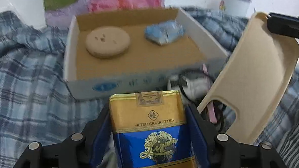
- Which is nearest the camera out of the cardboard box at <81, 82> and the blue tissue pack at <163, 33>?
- That would be the cardboard box.
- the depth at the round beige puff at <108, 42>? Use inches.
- The round beige puff at <108, 42> sits about 10.4 in away.
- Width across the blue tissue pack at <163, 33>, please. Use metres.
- Best guess: 0.046 m.
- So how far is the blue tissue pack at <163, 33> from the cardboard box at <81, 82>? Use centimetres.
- About 18.4 cm.
